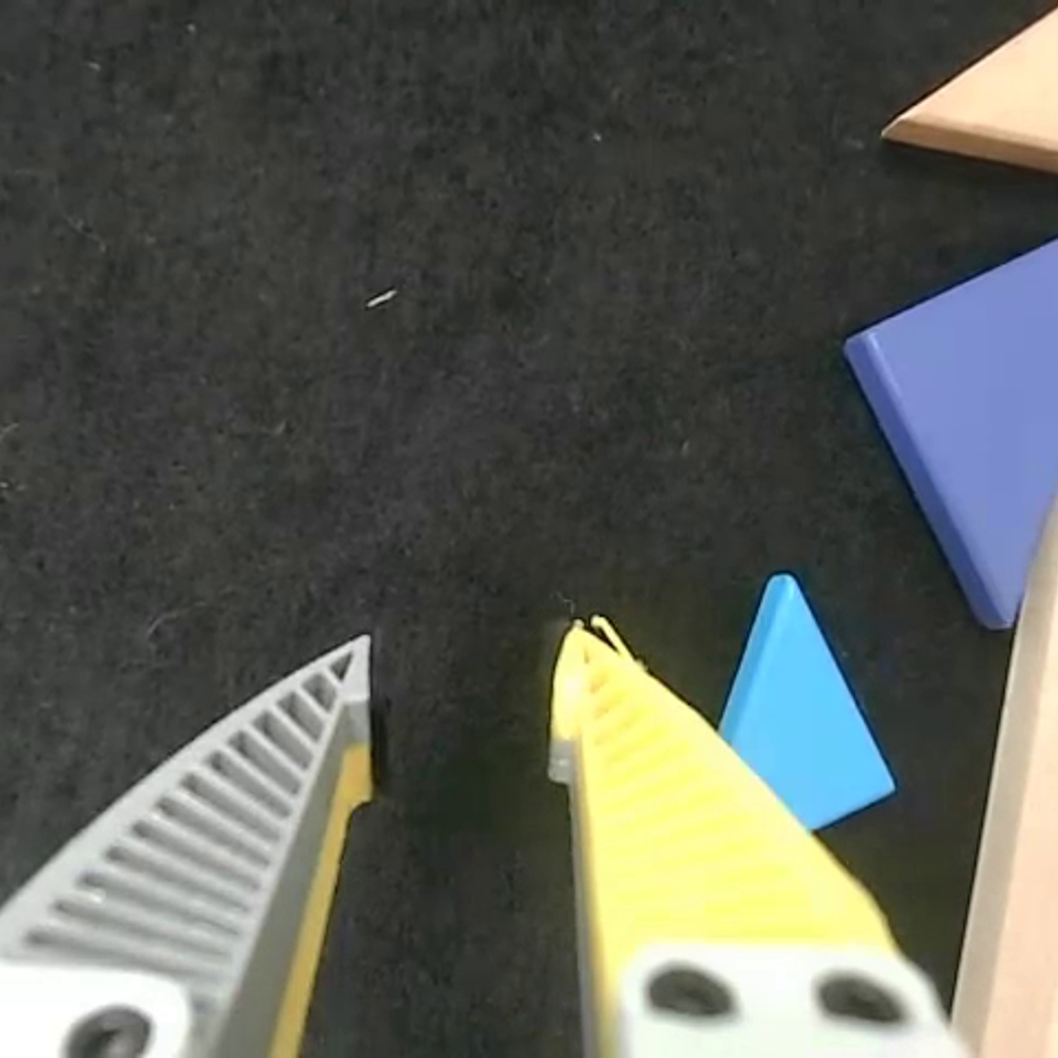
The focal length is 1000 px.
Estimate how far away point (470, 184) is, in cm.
15.5
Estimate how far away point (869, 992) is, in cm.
7.4
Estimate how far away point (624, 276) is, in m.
0.155
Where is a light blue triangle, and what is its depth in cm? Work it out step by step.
Location: (801, 713)
Opposite edges: (749, 638), (840, 819)
Span in pixels = √((840 - 749)² + (819 - 638)²) = 203 px
Physical span ≈ 2.8 cm
Depth = focal length × physical span / span in pixels = 1000 × 2.8 / 203 = 13.8 cm
